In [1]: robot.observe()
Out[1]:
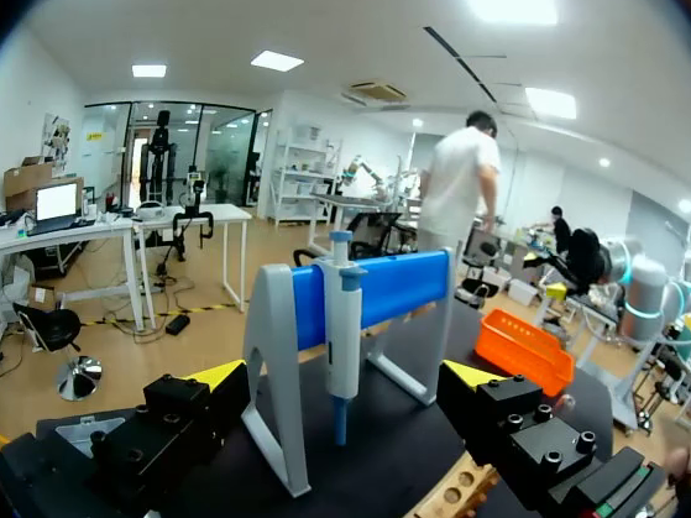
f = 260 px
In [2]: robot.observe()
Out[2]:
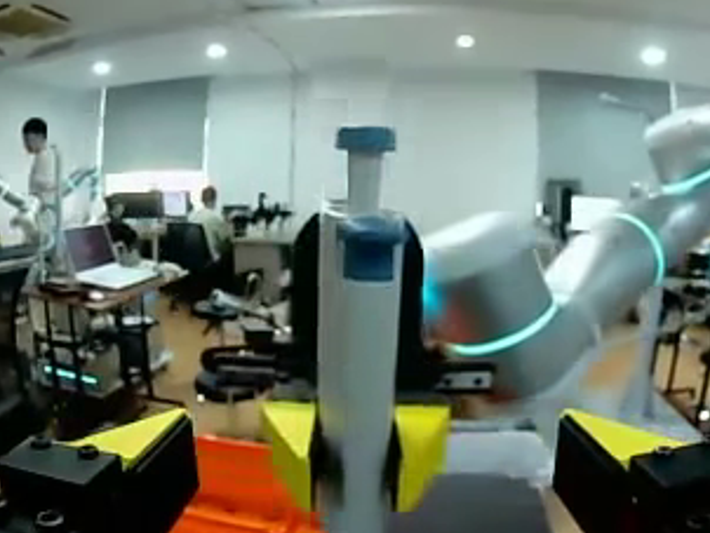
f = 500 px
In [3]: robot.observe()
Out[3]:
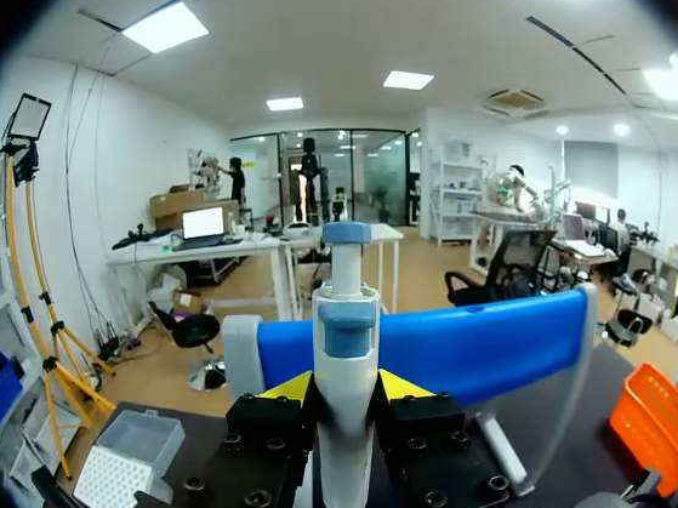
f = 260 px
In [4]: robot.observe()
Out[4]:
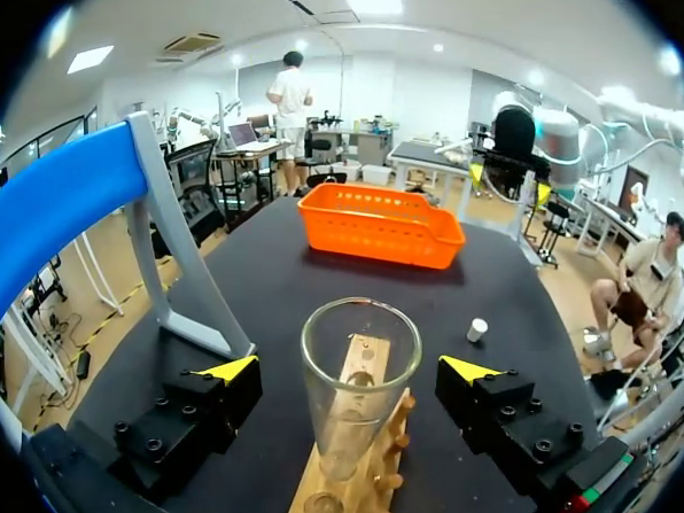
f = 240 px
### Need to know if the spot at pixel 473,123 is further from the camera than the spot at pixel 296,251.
yes

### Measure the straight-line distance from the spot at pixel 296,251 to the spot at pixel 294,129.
around 2.02 meters

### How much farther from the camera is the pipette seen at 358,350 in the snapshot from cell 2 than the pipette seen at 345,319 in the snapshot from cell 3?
0.05 meters

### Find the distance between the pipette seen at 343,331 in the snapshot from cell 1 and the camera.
around 0.20 meters

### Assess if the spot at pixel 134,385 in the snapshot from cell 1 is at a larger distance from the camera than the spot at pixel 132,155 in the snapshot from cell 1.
no

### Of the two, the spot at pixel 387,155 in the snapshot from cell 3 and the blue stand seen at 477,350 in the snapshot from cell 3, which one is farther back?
the spot at pixel 387,155 in the snapshot from cell 3

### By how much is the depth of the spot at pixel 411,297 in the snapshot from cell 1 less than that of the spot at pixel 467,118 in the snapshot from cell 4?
3.64 meters

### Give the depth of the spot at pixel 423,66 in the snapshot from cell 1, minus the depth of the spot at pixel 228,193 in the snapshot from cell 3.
-2.55 meters

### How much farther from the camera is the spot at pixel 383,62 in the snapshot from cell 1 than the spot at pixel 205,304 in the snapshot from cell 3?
0.64 meters

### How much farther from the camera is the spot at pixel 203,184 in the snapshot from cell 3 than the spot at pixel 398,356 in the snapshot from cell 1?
3.31 meters

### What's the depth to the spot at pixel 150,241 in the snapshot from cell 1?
around 2.36 meters

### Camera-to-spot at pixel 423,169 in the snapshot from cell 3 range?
around 4.48 meters

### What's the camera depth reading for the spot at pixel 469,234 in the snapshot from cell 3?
around 4.28 meters

